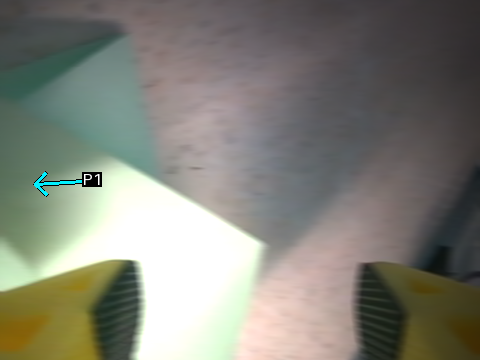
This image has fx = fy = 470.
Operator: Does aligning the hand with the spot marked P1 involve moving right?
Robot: No
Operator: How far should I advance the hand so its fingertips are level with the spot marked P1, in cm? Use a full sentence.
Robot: In the gripper's forward direction, the gap from the tips to the spot marked P1 measures 4.0cm.
